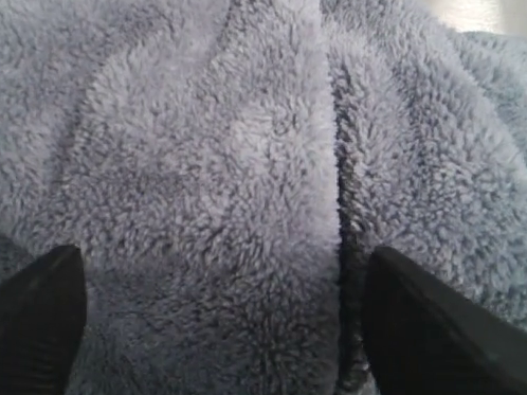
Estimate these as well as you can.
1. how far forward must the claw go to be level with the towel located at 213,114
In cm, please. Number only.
2.6
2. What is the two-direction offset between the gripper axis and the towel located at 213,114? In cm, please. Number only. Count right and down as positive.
(-0.2, -4.0)
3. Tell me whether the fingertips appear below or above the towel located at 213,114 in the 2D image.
below
